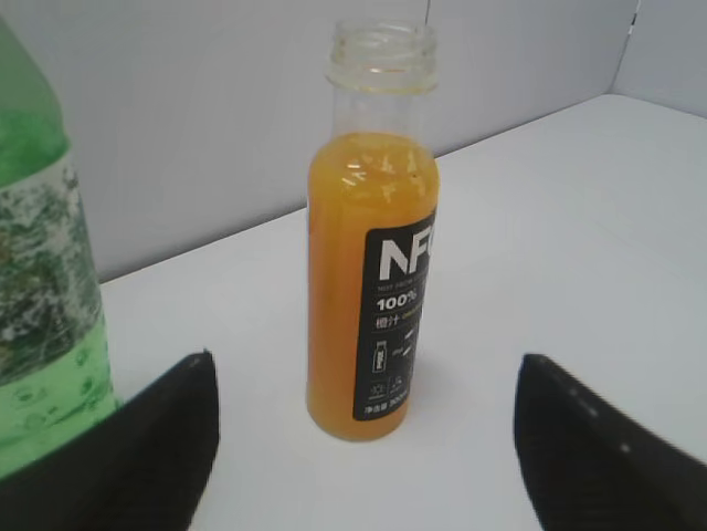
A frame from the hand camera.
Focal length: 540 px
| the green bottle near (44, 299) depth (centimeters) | 15 |
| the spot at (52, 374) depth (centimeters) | 17 |
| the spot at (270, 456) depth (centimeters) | 24 |
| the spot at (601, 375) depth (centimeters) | 31 |
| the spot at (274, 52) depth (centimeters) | 38 |
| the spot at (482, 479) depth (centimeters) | 25 |
